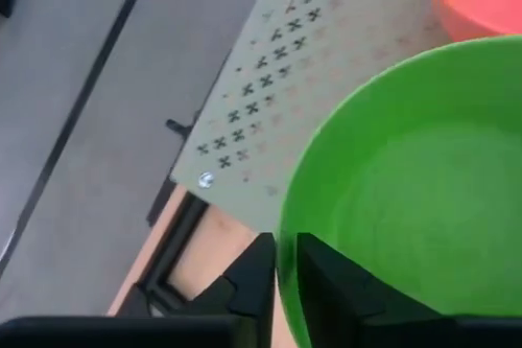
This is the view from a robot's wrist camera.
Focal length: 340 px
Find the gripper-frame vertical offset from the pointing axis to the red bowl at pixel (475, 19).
up 7.2 cm
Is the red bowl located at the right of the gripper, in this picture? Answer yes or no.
yes
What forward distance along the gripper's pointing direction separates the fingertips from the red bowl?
3.5 cm
